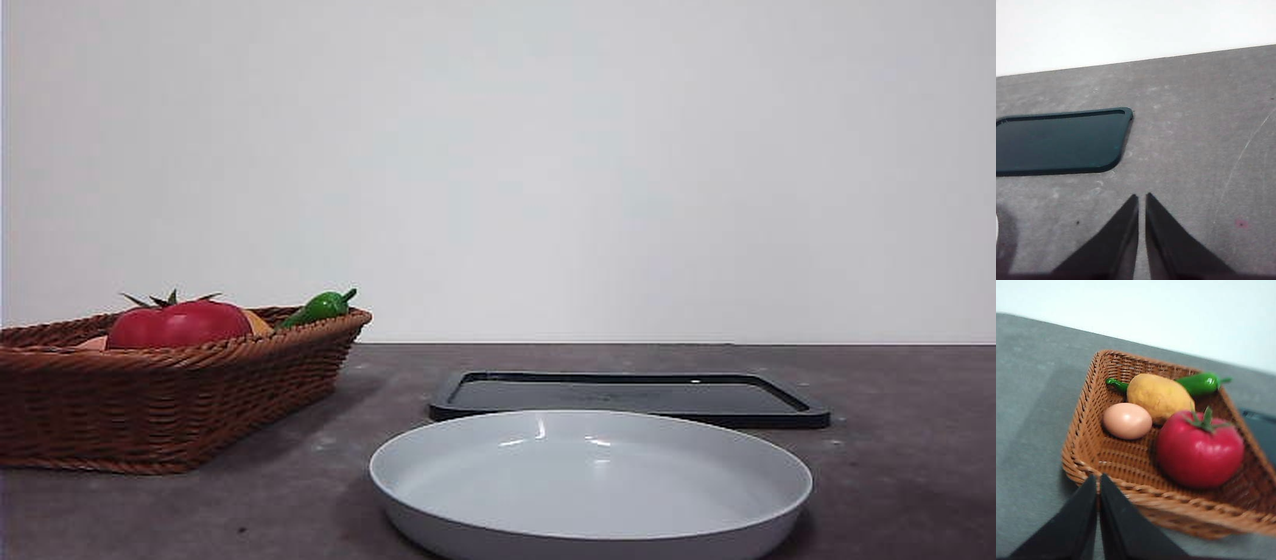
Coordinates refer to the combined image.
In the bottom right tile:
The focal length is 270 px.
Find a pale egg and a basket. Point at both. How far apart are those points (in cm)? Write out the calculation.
Pale egg: at (1127, 421), depth ≈ 30.7 cm
Basket: at (1099, 458), depth ≈ 29.2 cm
Gap across the image ≈ 5.1 cm
Depth gap = 30.7 - 29.2 = 1.5 cm
Total distance = √(gap across the image² + depth gap²) = √(5.1² + 1.5²) = 5.3 cm
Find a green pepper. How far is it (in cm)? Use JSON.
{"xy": [1200, 383], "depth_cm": 38.4}
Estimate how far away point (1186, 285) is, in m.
0.64
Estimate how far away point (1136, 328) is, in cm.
69.3
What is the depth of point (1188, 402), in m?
0.34
